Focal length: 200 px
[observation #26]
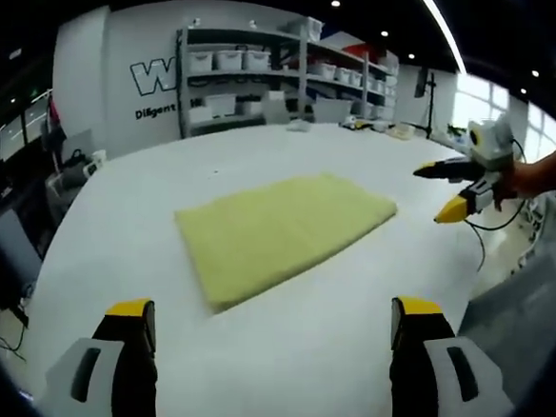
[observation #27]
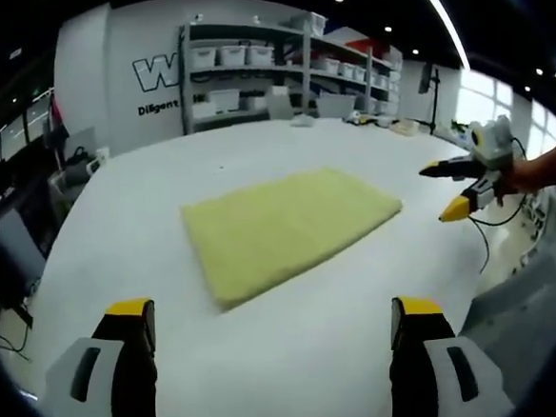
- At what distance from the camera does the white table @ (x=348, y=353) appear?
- 14.5 centimetres
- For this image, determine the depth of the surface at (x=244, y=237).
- 27.9 centimetres
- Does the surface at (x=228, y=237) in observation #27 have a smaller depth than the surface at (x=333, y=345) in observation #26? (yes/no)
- no
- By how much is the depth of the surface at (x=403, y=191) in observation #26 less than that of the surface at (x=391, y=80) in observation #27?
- 289.7 centimetres
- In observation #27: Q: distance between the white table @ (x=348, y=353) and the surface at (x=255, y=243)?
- 18.2 centimetres
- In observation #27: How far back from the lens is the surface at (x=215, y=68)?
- 161.2 centimetres
